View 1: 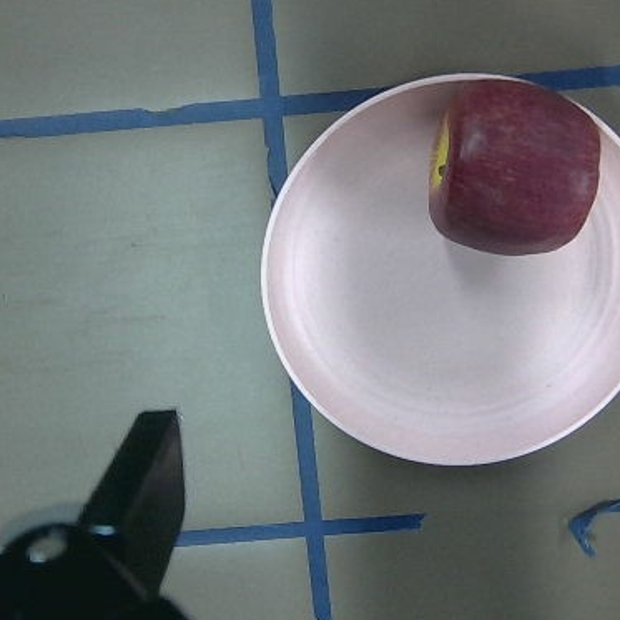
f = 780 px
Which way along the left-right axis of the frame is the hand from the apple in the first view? left
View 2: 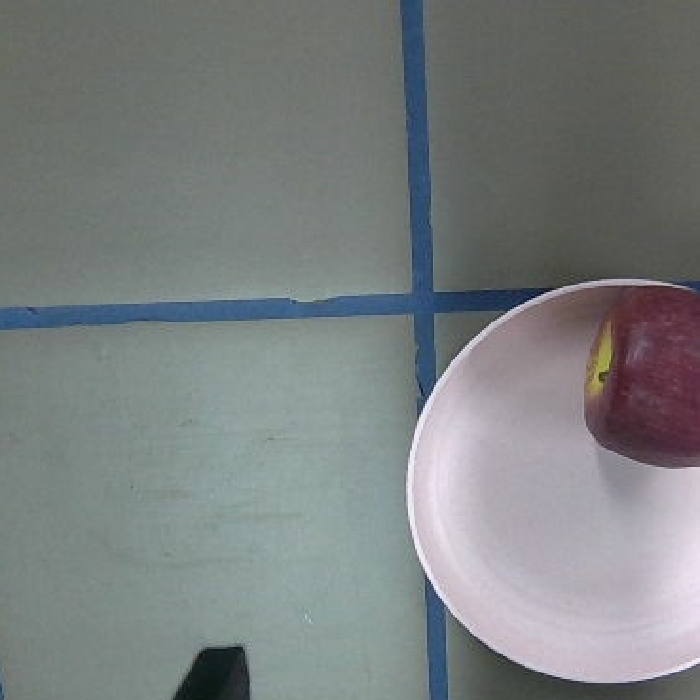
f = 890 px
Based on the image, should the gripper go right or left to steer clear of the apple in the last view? left
